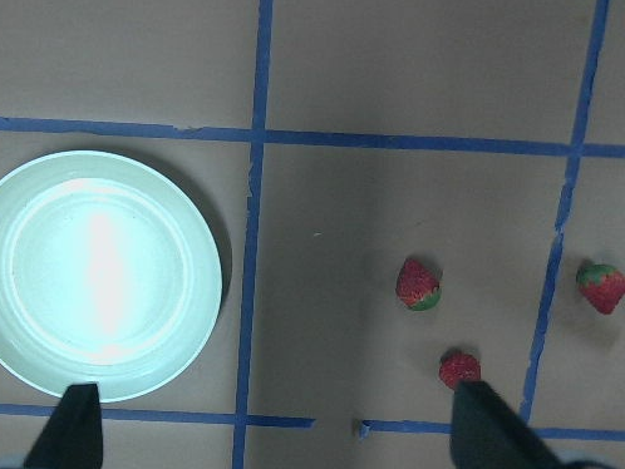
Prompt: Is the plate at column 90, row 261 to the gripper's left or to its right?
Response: Left

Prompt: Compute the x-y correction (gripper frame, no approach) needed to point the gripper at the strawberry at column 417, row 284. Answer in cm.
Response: Right 12.0 centimeters; down 4.1 centimeters

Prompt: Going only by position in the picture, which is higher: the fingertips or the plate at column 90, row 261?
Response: The plate at column 90, row 261

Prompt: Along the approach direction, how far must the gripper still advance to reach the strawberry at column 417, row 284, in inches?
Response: 11.2 inches

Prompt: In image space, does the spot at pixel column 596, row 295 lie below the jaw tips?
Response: No

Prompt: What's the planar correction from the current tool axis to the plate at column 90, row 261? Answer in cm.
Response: Left 13.0 centimeters; down 2.7 centimeters

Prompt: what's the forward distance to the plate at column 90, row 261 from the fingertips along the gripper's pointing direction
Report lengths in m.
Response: 0.296 meters

